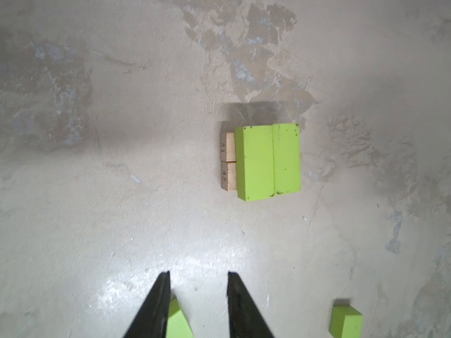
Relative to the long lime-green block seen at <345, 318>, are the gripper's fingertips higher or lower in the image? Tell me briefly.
The gripper's fingertips are higher in the image.
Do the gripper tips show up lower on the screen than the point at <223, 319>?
No.
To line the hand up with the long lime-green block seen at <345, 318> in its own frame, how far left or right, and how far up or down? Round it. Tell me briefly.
You'd move 17 centimetres right and 18 centimetres down.
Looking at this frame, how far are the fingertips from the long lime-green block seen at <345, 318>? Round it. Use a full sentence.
The gap from the gripper tips to the long lime-green block seen at <345, 318> is around 26 centimetres.
